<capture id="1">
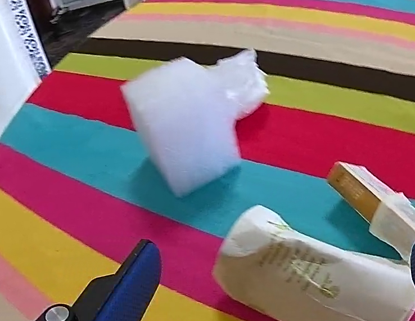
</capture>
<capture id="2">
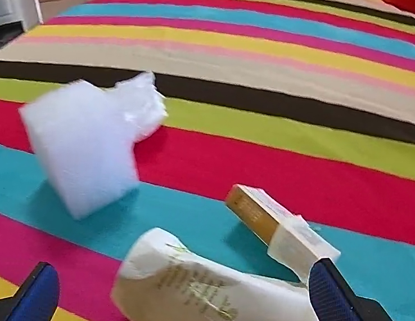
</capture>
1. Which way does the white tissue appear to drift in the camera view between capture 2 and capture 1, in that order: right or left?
right
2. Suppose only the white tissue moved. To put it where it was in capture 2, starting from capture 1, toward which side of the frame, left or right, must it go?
left
